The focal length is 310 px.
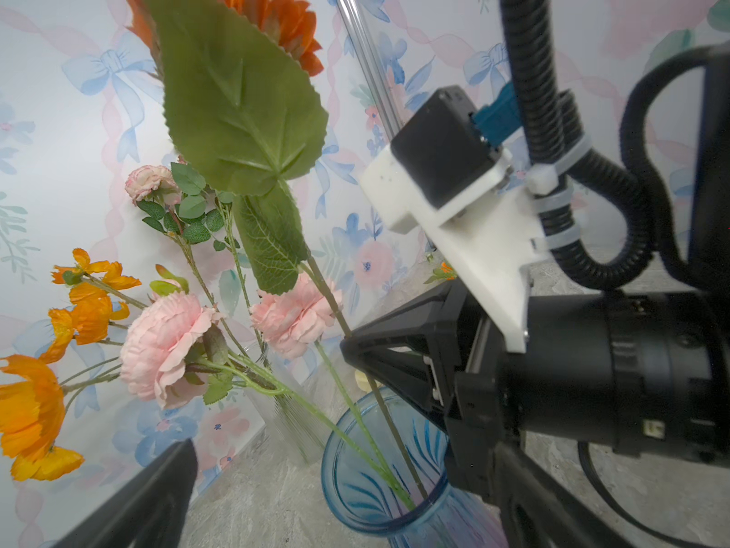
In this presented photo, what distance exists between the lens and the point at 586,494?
1.085 feet

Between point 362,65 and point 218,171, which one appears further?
point 362,65

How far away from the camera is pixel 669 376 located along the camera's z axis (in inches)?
4.30

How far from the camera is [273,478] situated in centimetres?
50.6

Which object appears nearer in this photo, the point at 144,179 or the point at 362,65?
the point at 144,179

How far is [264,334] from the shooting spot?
0.23 m

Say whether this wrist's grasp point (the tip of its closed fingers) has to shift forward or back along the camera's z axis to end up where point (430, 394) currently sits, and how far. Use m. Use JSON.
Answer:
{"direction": "forward", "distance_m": 0.078}

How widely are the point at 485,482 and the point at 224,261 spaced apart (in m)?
0.59

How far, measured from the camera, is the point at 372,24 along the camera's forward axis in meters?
0.75

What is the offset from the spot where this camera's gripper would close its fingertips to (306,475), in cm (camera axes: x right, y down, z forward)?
(-8.8, 25.2, 39.1)

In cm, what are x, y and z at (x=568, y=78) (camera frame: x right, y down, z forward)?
(35.6, -32.2, 58.1)

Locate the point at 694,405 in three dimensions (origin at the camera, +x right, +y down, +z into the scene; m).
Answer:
(0.106, 0.040, 0.107)

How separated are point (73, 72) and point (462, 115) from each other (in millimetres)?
644

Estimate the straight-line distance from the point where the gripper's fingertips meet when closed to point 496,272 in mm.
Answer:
87

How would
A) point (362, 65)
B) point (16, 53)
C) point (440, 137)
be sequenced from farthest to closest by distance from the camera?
1. point (362, 65)
2. point (16, 53)
3. point (440, 137)

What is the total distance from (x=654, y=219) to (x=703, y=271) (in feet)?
0.08

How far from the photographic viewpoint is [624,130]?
117 millimetres

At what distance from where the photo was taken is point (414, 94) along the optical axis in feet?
2.56

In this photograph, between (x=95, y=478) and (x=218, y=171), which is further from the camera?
(x=95, y=478)

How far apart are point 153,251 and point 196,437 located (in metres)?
0.34

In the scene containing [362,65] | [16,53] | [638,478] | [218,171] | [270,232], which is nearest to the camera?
[218,171]

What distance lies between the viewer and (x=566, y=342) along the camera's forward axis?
0.410 feet

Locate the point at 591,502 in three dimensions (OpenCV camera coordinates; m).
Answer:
(0.226, 0.215, 0.324)

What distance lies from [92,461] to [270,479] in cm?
29.4

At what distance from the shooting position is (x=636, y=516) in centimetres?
30.4

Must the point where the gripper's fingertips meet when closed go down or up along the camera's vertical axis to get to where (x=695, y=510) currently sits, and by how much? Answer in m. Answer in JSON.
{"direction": "down", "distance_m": 0.143}

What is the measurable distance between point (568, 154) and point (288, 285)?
0.15 metres
